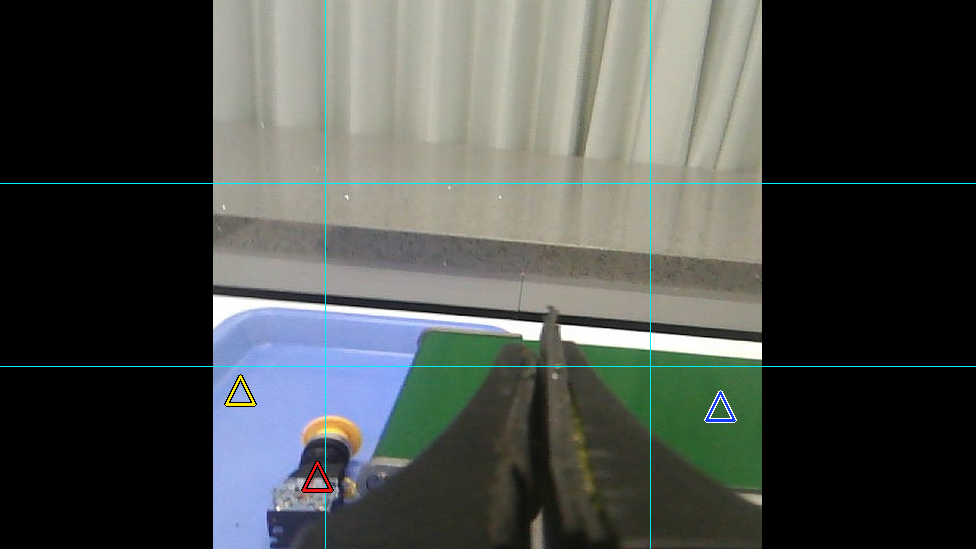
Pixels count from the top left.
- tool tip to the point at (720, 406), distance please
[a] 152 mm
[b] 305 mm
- b
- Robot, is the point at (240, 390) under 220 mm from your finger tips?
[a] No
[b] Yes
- a
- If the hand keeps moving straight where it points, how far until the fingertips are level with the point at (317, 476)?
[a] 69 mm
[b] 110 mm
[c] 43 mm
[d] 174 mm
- d
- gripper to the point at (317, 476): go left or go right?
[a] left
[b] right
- a
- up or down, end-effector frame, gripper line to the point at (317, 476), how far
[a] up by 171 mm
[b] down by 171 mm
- b
